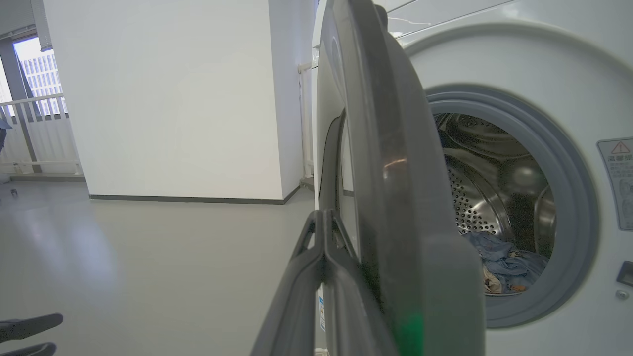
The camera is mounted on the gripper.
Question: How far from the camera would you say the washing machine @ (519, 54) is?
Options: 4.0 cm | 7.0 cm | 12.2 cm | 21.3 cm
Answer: 21.3 cm

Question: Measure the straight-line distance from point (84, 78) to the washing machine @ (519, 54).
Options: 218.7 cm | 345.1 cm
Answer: 218.7 cm

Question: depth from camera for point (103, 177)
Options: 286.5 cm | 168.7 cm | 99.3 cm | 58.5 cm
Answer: 168.7 cm

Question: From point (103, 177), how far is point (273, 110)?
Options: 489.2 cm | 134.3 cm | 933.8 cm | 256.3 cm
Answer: 134.3 cm

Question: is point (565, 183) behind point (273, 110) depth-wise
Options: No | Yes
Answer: No

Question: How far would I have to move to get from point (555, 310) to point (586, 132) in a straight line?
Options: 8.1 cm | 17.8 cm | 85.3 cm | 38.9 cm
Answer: 17.8 cm

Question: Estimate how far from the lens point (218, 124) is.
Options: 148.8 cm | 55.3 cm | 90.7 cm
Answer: 148.8 cm

